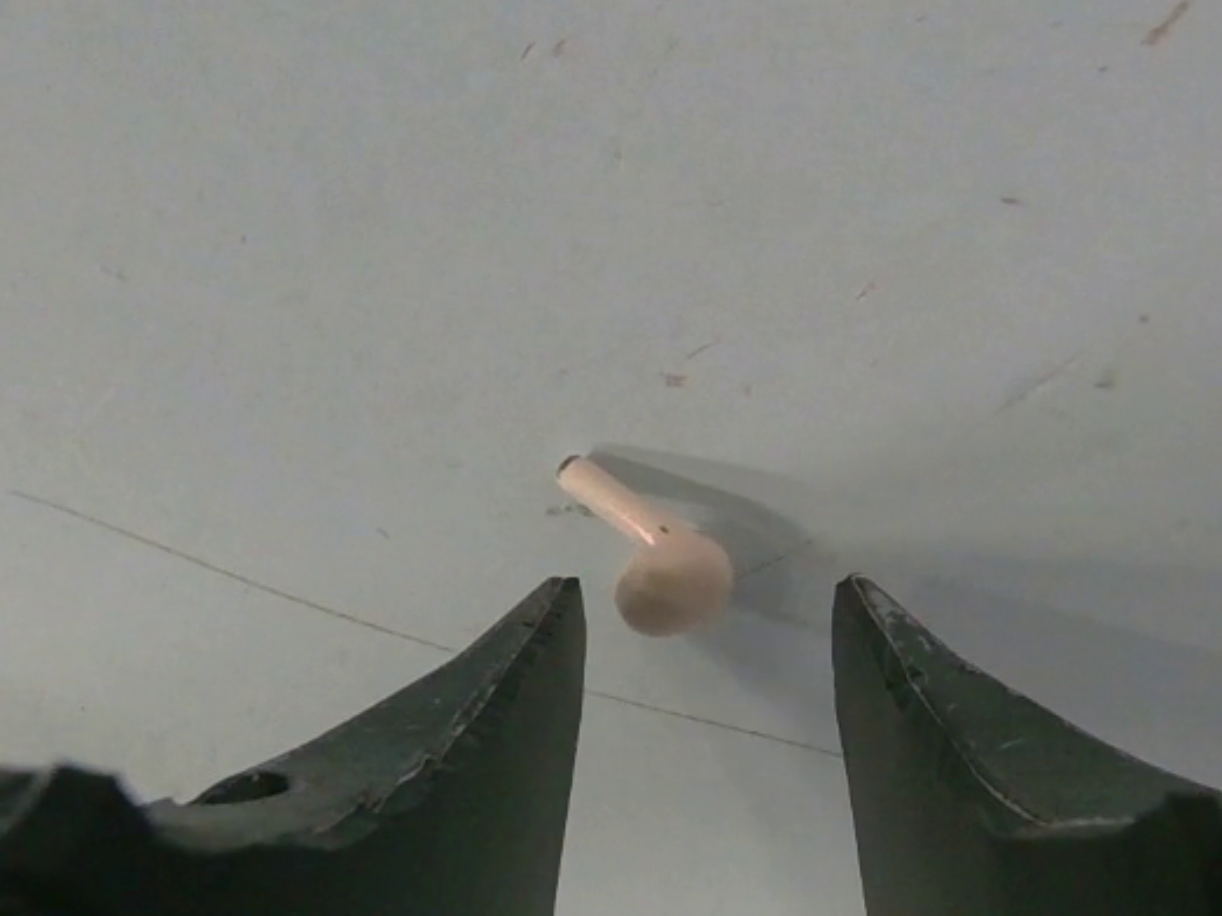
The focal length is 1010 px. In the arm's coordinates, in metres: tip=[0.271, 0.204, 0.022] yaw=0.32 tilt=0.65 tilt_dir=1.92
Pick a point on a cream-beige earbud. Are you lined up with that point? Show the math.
Cream-beige earbud: pixel (676, 583)
Where the gripper would land if lowered vertically: (707, 580)
Offset right in the image ≈ -0.005 m
Offset up in the image ≈ 0.000 m
Image right, in the arm's axes = (cos(yaw), sin(yaw)) = (cos(0.32), sin(0.32)) = (0.949, 0.315)
Image up, in the arm's axes = (-sin(yaw), cos(yaw)) = (-0.315, 0.949)
Move = offset right × image right + offset up × image up = -0.005 × (0.949, 0.315) + 0.000 × (-0.315, 0.949) = (-0.005, -0.002) m
Goal = tip + move = (0.271, 0.204) + (-0.005, -0.002) = (0.266, 0.202) m
Length of the move = √((-0.005)² + (-0.002)²) = 0.005 m
Lined up (within 0.02 m)? 0.005 < 0.02, so yes
